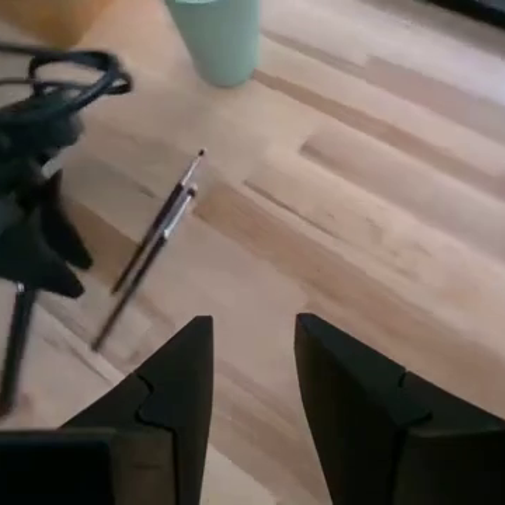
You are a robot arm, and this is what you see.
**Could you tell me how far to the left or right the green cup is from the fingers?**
Left 0.011 meters.

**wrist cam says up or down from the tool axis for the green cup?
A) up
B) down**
A)

